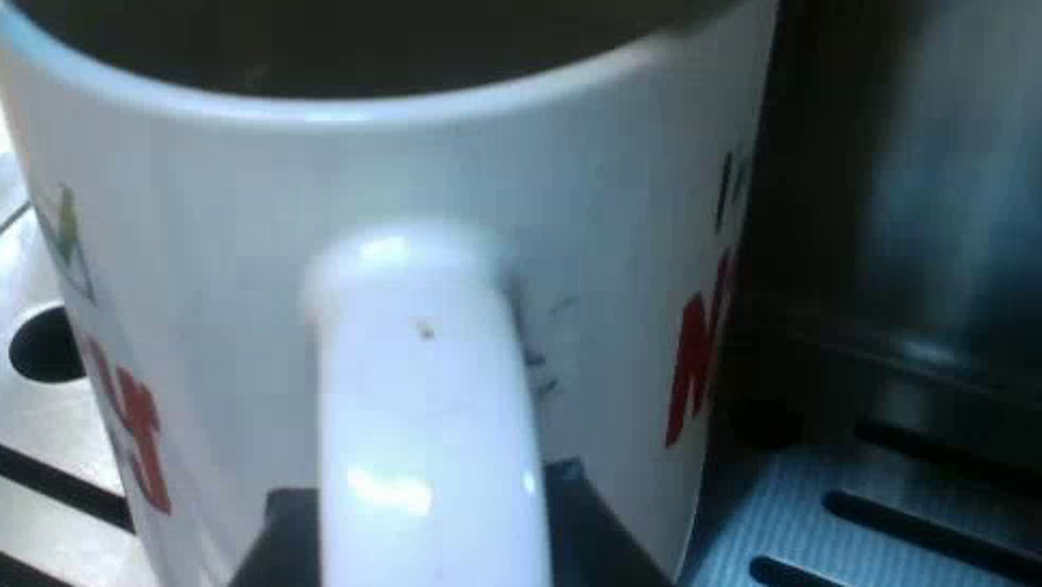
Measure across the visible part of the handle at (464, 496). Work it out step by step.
True size ≈ 1.6 cm
Opposite edges: (318, 504), (545, 493)
Size in pixels = √((545 - 318)² + (504 - 493)²) = 227 px
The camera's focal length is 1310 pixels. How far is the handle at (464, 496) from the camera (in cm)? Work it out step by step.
Distance = focal length · true size / size in pixels = 1310 · 1.6 / 227 = 9.2 cm
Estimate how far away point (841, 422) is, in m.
0.203
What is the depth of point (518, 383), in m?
0.102
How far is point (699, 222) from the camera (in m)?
0.138
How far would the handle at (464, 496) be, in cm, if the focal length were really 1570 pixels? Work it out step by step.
Distance = focal length · true size / size in pixels = 1570 · 1.6 / 227 = 11.1 cm
